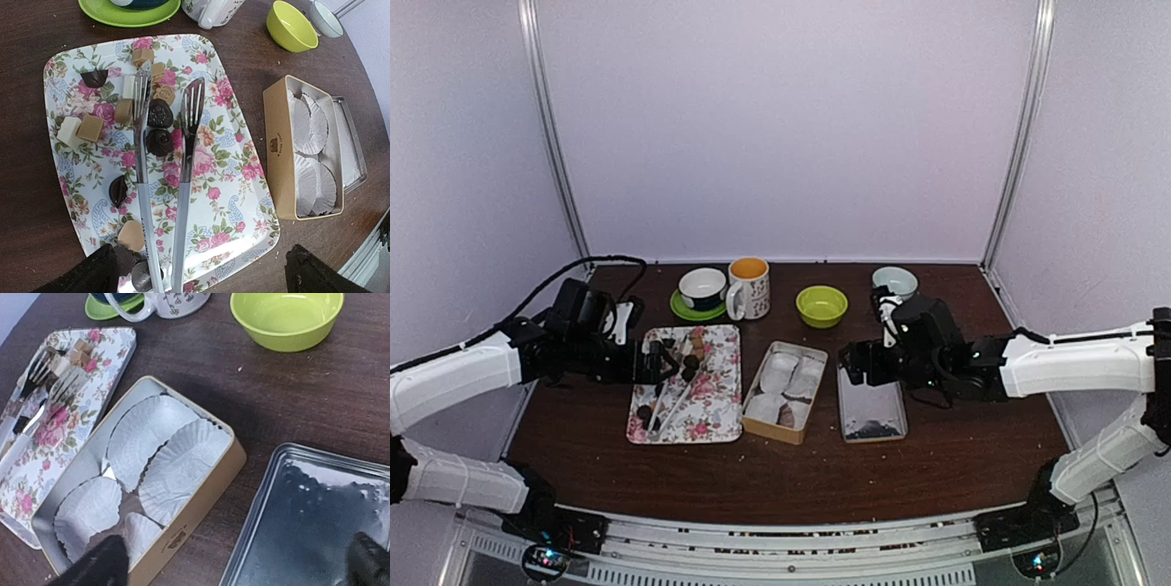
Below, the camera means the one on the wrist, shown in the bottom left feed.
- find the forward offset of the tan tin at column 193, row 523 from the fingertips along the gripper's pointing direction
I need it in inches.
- 3.7 inches or so.
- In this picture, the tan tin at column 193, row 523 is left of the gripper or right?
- The answer is left.
